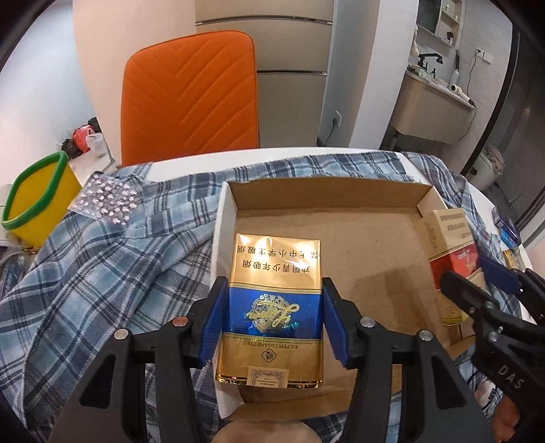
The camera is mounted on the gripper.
(1) For pixel <354, 294> and pixel <203, 235>, which is farther from the camera?
Solution: pixel <203, 235>
(2) Find the distance between pixel <200, 325> and pixel <228, 160>. (in mm) A rough figure will do.
Solution: 242
(3) So how far away from us is pixel <293, 378> in this picture? (in mm) A rough figure will do.
Solution: 86
(4) Tell me how far into the scene pixel <171, 124> sits, measured from the camera. (in mm) A rough figure will do.
Solution: 412
(5) Depth estimate for pixel <228, 160>, please. (in mm) A rough figure will do.
Solution: 274
